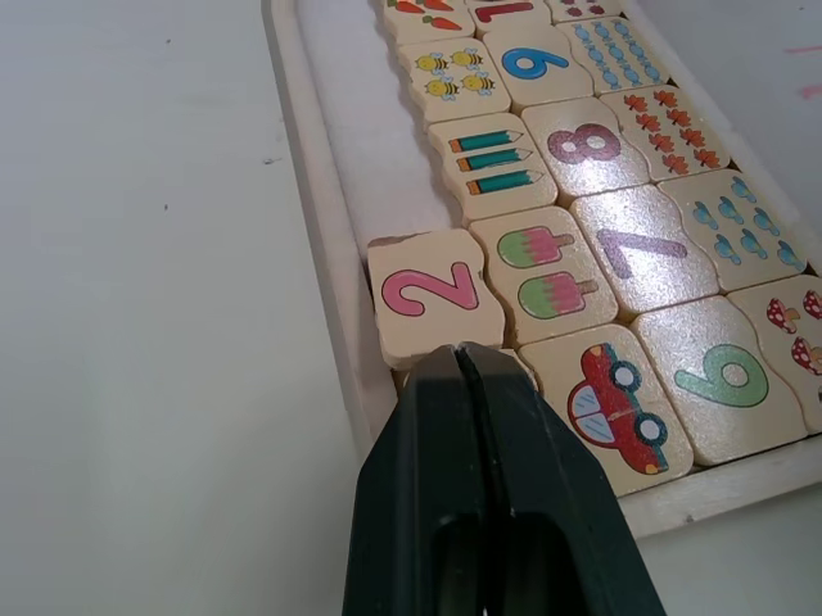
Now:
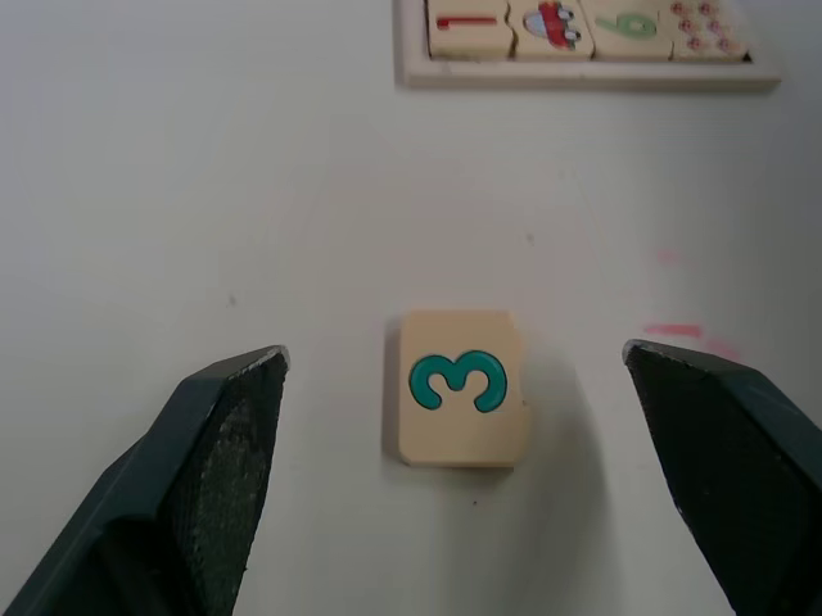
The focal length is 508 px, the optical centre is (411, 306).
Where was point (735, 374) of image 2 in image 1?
on the gripper
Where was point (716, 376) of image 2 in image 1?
on the gripper
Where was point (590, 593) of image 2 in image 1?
out of view
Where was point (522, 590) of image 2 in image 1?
out of view
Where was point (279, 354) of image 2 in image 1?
on the gripper
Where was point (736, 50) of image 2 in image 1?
out of view
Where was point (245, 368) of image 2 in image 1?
on the gripper
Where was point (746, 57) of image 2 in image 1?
out of view
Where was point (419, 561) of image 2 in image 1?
out of view
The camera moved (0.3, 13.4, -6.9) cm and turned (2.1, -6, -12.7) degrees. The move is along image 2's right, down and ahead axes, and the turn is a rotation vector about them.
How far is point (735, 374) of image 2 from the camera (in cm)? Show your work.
Same point in image 1: it moves with the camera, so can't triangulate
Depth by eye ≈ 7.3 cm
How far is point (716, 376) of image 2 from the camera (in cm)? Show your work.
Same point in image 1: it moves with the camera, so can't triangulate
Depth by eye ≈ 7.3 cm
